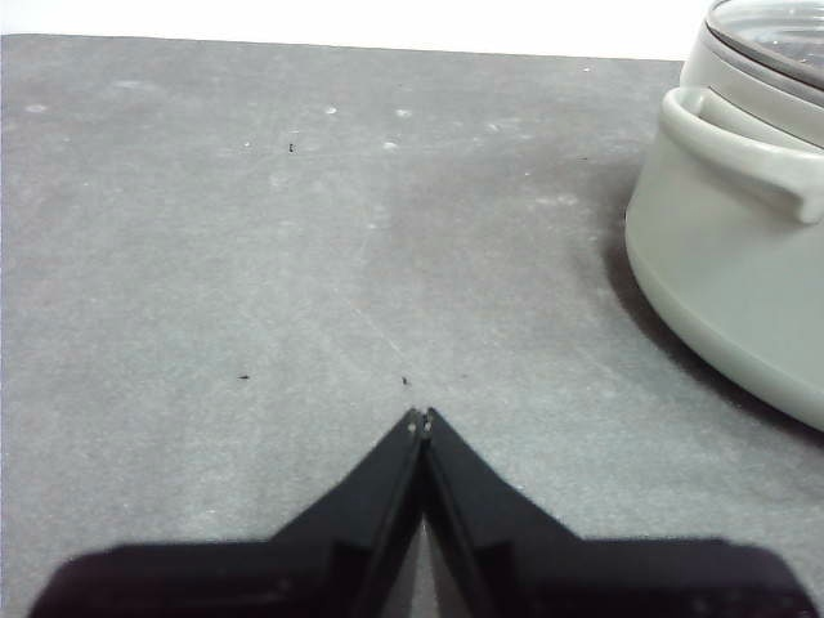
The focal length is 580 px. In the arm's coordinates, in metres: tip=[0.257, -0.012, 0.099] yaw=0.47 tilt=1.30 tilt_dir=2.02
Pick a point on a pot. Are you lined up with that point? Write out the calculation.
Pot: at (734, 283)
Where the gripper would land, going straight down: below the image
Offset right in the image ≈ 0.130 m
Offset up in the image ≈ 0.108 m
Image right, in the arm's axes = (cos(yaw), sin(yaw)) = (cos(0.47), sin(0.47)) = (0.892, 0.453)
Image up, in the arm's axes = (-sin(yaw), cos(yaw)) = (-0.453, 0.892)
Move = offset right × image right + offset up × image up = 0.130 × (0.892, 0.453) + 0.108 × (-0.453, 0.892) = (0.067, 0.155) m
Target = tip + move = (0.257, -0.012) + (0.067, 0.155) = (0.324, 0.143) m
Distance to move = √(0.067² + 0.155²) = 0.169 m
Lined up (within 0.02 m)? 0.169 ≥ 0.02, so no
